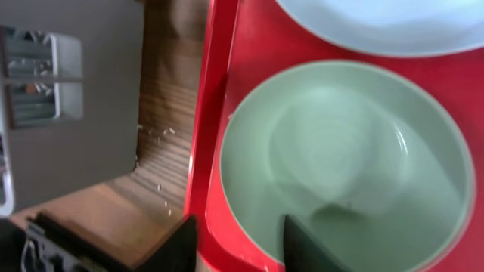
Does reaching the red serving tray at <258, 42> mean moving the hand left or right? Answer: Right, judging by the image.
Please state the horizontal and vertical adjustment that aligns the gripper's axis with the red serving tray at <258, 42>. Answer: To center the red serving tray at <258, 42> on the tool axis, the gripper moves 1.2 centimetres right and 5.9 centimetres up.
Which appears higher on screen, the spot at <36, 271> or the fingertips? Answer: In the photo, the fingertips appear higher than the spot at <36, 271>.
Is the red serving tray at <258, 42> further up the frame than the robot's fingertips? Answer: Yes.
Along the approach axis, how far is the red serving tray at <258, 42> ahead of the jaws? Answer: The red serving tray at <258, 42> is 11.2 centimetres ahead.
